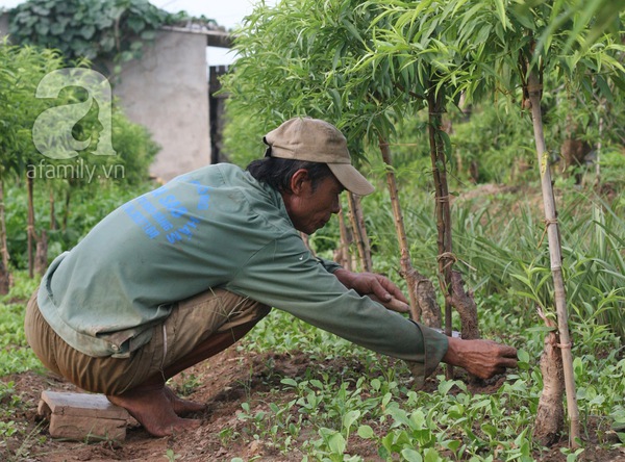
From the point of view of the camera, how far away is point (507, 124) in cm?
838

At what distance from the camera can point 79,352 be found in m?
3.11

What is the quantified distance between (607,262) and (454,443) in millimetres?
1973

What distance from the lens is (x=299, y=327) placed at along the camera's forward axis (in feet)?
15.1

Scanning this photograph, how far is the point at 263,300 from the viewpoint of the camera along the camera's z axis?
9.94 ft

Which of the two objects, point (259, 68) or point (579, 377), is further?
point (259, 68)

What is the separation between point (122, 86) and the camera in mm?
14695

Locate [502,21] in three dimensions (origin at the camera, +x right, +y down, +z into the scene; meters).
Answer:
(0.41, -0.45, 1.76)

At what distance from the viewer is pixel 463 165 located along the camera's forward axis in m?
9.55

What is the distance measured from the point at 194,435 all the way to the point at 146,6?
12.5 meters

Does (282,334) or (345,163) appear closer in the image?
(345,163)

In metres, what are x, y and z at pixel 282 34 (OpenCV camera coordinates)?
(-0.14, -0.91, 3.77)

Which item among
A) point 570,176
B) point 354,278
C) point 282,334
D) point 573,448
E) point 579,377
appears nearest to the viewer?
point 573,448

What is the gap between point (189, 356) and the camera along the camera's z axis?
3283mm

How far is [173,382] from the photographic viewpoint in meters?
4.09

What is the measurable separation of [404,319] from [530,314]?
5.15ft

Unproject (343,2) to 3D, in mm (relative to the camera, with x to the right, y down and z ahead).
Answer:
(113, -844, 3020)

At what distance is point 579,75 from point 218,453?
1641 mm

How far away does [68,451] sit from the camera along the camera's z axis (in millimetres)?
3078

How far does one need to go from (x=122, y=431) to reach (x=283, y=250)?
3.34 feet

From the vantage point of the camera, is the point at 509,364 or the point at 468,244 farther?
the point at 468,244

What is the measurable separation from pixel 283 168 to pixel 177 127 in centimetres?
1190

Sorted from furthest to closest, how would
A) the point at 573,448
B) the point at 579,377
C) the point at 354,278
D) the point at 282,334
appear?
the point at 282,334 > the point at 354,278 > the point at 579,377 > the point at 573,448
